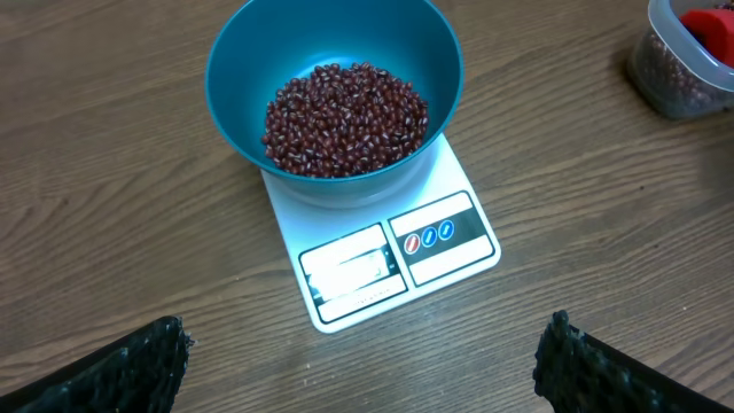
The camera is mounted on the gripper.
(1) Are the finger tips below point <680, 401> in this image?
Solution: No
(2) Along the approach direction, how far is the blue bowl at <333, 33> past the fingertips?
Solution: 265mm
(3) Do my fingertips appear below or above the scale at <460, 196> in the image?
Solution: Below
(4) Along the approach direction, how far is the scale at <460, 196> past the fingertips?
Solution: 197mm
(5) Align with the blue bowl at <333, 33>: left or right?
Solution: Left
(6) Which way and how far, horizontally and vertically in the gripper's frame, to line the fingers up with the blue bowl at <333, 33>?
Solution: 29mm to the left, then 66mm up
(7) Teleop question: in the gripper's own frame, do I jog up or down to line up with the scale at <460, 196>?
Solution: Down
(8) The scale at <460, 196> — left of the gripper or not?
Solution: No
